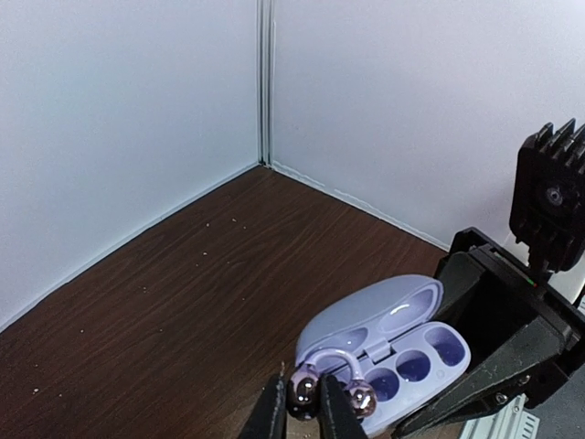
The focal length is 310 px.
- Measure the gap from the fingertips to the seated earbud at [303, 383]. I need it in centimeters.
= 1.2
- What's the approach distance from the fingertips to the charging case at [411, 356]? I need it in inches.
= 0.5
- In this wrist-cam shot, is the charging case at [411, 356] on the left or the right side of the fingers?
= right
